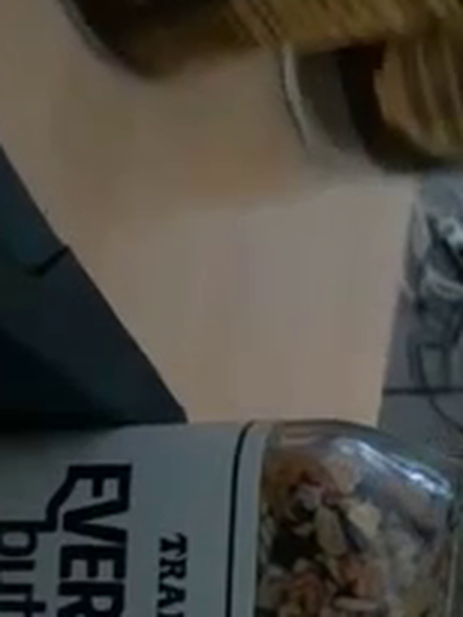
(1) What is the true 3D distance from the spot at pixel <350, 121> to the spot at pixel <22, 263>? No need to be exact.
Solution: 0.19 m
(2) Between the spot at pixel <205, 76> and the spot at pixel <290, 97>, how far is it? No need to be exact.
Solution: 0.03 m
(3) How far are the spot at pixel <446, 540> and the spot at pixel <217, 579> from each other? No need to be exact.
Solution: 0.02 m
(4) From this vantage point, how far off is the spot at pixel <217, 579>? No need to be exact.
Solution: 0.07 m
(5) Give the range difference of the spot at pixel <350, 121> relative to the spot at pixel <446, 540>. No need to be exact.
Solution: 0.18 m
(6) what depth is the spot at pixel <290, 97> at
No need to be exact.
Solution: 0.26 m
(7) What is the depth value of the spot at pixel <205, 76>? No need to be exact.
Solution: 0.24 m
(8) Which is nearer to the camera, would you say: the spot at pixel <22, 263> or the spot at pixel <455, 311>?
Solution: The spot at pixel <22, 263>
